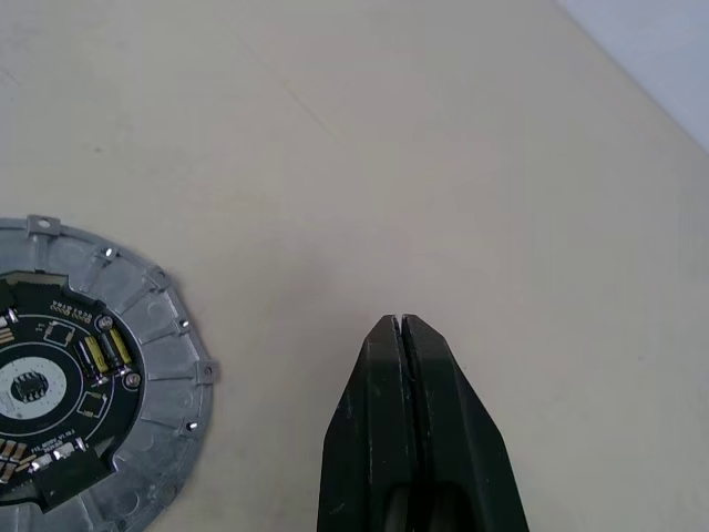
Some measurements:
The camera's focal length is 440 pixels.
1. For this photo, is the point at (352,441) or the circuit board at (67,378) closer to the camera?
point at (352,441)
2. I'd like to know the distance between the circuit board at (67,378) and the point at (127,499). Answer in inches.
1.3
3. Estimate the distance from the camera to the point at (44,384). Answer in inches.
4.1
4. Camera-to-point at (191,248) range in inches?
5.1
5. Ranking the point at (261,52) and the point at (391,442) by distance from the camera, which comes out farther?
point at (261,52)
